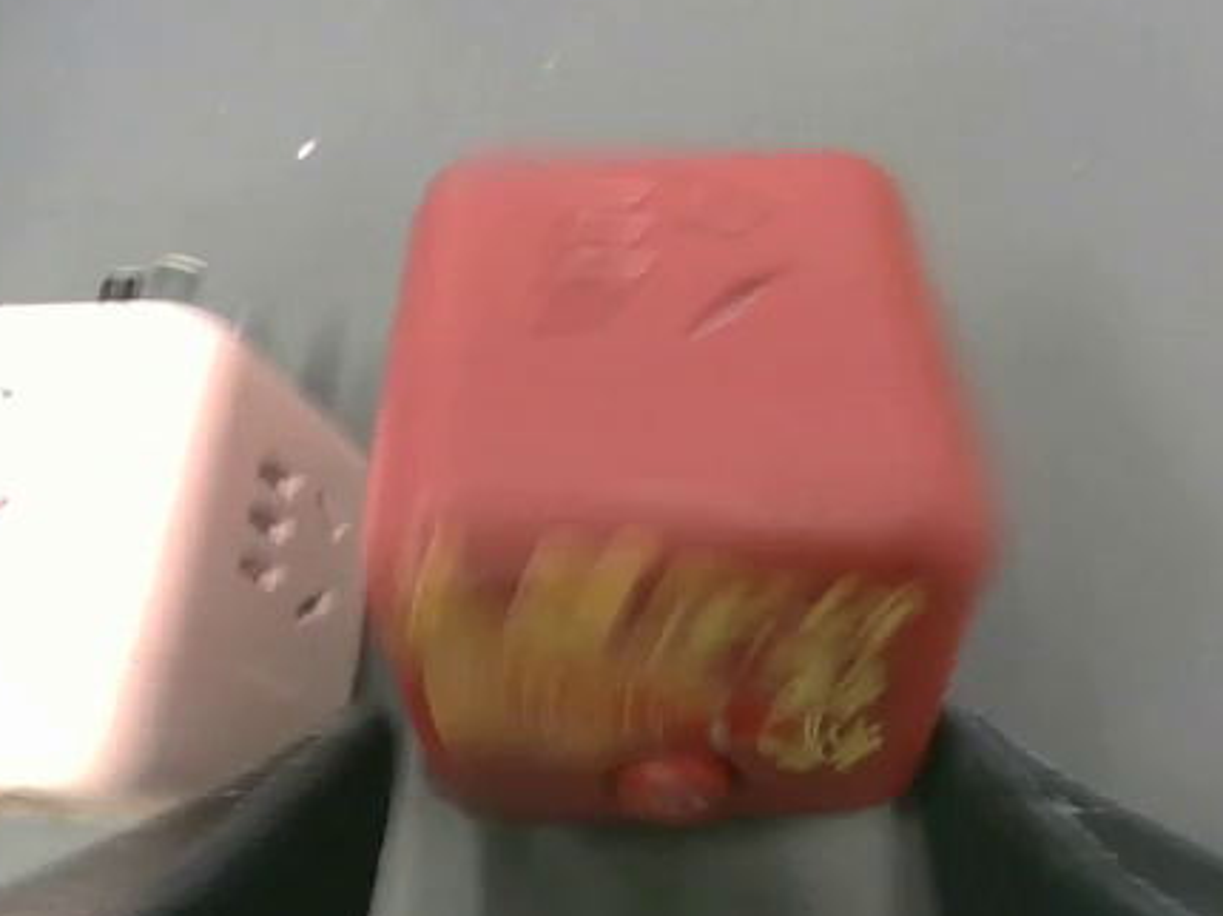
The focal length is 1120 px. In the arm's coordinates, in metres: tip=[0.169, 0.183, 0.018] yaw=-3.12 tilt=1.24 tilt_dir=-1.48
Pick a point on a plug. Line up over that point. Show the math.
Plug: pixel (69, 590)
Where the gripper would land: (657, 729)
Error right in the picture ≈ -0.058 m
Error up in the picture ≈ 0.009 m
Picture right, in the arm's axes = (cos(yaw), sin(yaw)) = (cos(-3.12), sin(-3.12)) = (-1.000, -0.022)
Picture up, in the arm's axes = (-sin(yaw), cos(yaw)) = (0.022, -1.000)
Move = error right · picture right + error up · picture up = -0.058 · (-1.000, -0.022) + 0.009 · (0.022, -1.000) = (0.058, -0.008) m
Target = tip + move = (0.169, 0.183) + (0.058, -0.008) = (0.227, 0.175) m
Distance to move = √(0.058² + (-0.008)²) = 0.059 m
Lined up before the move (within 0.02 m)? 0.059 ≥ 0.02, so no
